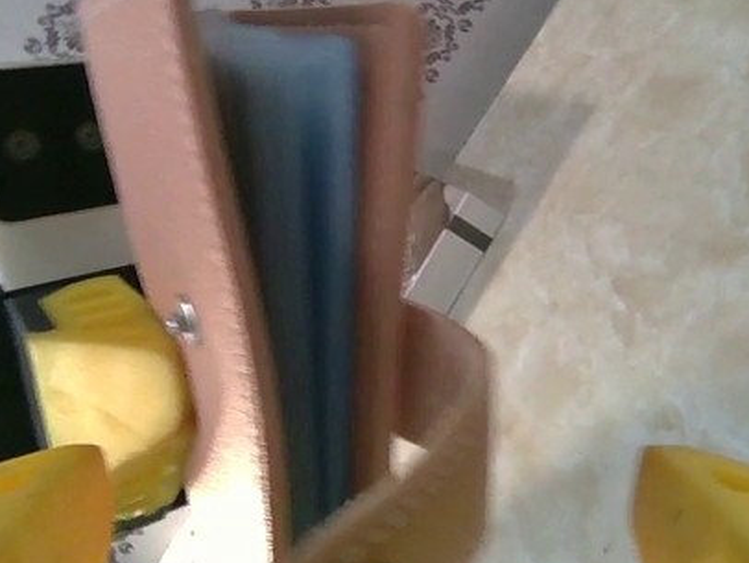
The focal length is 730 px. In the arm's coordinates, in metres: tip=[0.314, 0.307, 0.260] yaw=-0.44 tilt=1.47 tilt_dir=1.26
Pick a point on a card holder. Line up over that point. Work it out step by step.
Card holder: pixel (412, 525)
Going straight down, the gripper lands: below the image
Gap right in the image: about 0.018 m
Gap up in the image: about -0.017 m (as if seen from straight overhead; perspective puts the point's pixel above the landing spot)
Image right, in the arm's axes = (cos(yaw), sin(yaw)) = (cos(-0.44), sin(-0.44)) = (0.905, -0.426)
Image up, in the arm's axes = (-sin(yaw), cos(yaw)) = (0.426, 0.905)
Move = gap right * image right + gap up * image up = 0.018 * (0.905, -0.426) + (-0.017) * (0.426, 0.905) = (0.009, -0.023) m
Goal = tip + move = (0.314, 0.307) + (0.009, -0.023) = (0.323, 0.284) m
Length of the move = sqrt(0.009^2 + (-0.023)^2) = 0.025 m
Already lined up (within 0.02 m)? 0.025 >= 0.02, so no
